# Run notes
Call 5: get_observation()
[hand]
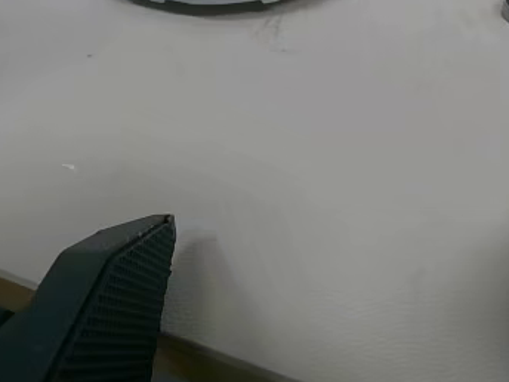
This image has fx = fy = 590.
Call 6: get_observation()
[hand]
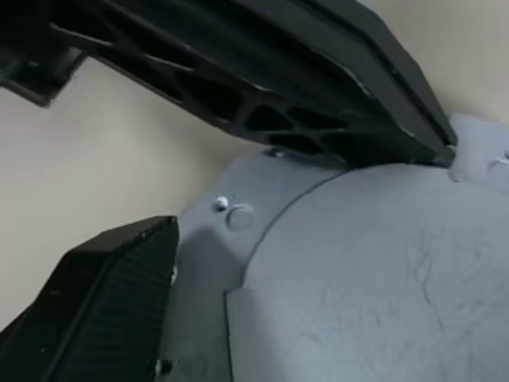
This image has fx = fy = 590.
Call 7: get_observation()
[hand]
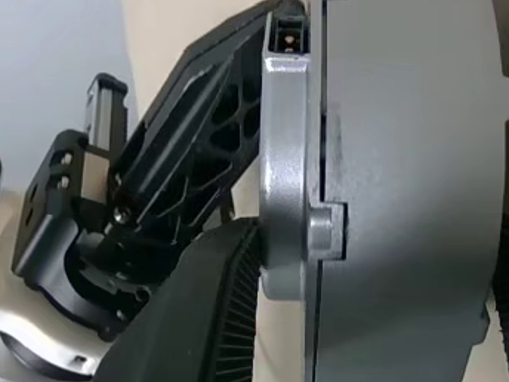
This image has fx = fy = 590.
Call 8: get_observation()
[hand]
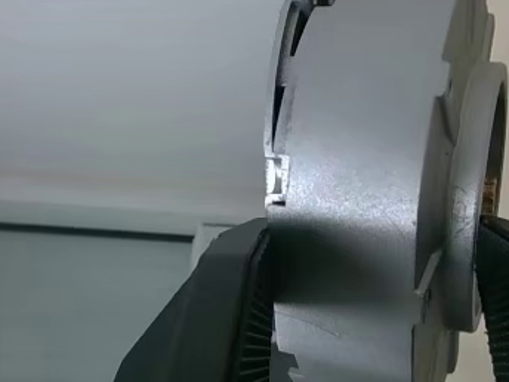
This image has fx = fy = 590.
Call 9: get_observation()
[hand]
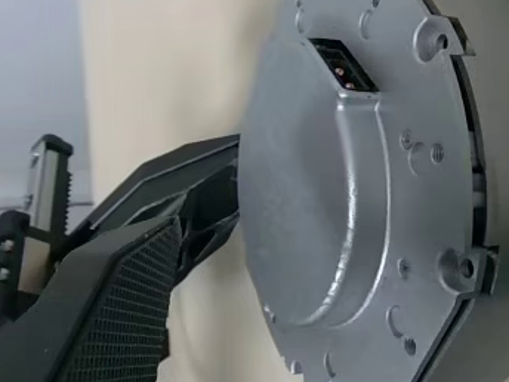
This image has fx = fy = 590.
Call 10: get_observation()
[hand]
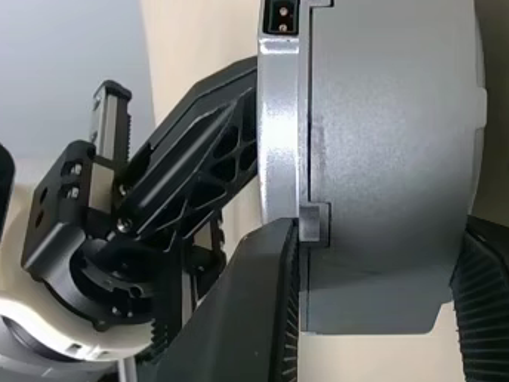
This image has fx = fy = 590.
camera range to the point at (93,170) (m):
0.173
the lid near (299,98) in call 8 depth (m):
0.091
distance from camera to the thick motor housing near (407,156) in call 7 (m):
0.077
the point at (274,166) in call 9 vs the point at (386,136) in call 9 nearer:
point at (386,136) in call 9
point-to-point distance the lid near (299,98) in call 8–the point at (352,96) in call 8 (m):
0.009
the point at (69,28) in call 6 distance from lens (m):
0.100
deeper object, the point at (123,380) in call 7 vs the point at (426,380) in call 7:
point at (426,380) in call 7
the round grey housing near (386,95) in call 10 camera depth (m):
0.082
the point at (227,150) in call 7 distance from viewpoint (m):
0.138
